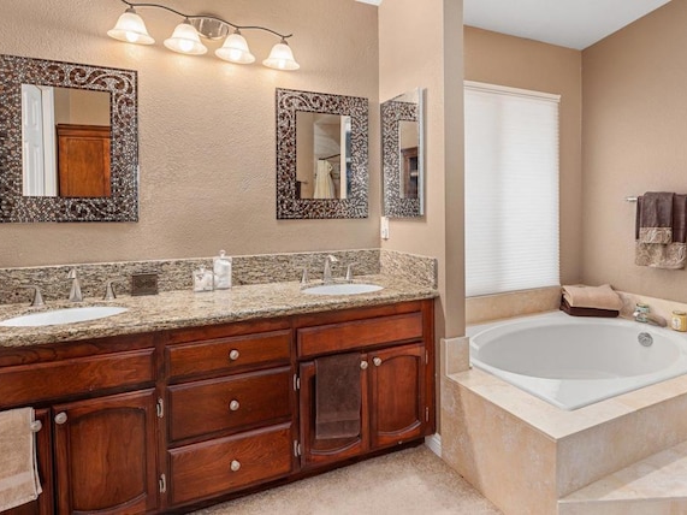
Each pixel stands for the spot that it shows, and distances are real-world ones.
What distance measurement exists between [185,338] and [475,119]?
7.78ft

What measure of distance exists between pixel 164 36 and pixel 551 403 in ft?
8.27

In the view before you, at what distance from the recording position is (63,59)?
2101 millimetres

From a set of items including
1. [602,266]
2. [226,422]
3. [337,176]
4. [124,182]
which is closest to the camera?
[226,422]

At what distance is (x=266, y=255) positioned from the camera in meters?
2.53

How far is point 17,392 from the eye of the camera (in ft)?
5.01

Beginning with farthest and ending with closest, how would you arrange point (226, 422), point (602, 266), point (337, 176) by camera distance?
point (602, 266), point (337, 176), point (226, 422)

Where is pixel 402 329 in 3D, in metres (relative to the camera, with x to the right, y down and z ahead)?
(0.30, 0.36, 2.20)

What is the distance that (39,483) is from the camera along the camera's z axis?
154 centimetres

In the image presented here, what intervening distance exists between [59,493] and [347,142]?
214 centimetres

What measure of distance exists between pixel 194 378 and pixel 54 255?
3.15 ft

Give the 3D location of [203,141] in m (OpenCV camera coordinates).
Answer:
(-0.74, -0.62, 2.37)

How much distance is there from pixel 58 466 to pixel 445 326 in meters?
1.70

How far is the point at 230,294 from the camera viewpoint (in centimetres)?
222

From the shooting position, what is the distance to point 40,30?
81.2 inches

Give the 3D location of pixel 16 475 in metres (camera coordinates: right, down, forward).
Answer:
(-1.08, 0.72, 1.50)

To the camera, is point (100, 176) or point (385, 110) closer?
point (100, 176)

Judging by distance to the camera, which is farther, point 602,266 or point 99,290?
point 602,266

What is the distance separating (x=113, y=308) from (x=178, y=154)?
843mm

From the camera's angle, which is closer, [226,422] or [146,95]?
[226,422]

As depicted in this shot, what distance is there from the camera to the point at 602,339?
299cm

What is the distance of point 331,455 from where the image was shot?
2067 mm

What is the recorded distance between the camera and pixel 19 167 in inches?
79.8
